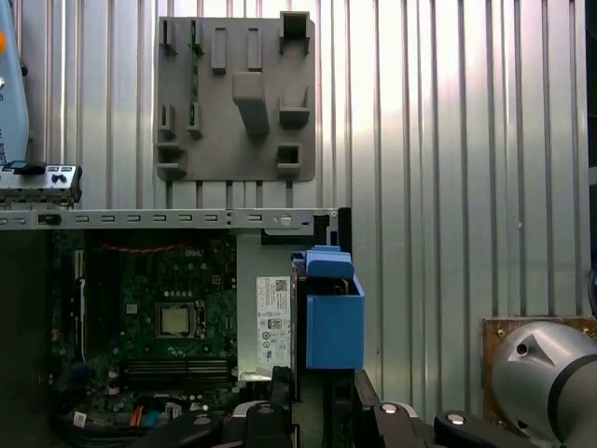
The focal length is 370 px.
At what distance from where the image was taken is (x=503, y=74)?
50.8 centimetres

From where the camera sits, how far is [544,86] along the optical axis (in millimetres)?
510

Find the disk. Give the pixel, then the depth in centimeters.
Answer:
(335, 332), 12.3 centimeters

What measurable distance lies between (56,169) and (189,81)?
205 millimetres

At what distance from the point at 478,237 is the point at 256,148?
12.73 inches

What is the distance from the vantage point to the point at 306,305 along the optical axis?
12.6cm

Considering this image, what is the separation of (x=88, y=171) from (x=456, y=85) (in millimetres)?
510

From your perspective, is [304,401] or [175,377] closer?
[304,401]

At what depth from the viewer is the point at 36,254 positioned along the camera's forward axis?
43.6 centimetres

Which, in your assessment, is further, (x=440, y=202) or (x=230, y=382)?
(x=440, y=202)

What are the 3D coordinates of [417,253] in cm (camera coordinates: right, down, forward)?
(16.0, 3.3, 49.7)

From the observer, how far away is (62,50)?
48.4cm

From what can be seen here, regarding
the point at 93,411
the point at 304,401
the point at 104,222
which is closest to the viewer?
the point at 304,401

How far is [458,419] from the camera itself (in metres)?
0.102

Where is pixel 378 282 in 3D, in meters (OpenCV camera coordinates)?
(0.106, 0.072, 0.495)

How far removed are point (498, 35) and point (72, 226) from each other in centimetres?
57.7

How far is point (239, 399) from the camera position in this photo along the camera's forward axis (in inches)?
18.18

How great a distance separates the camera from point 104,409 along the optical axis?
45.8 cm
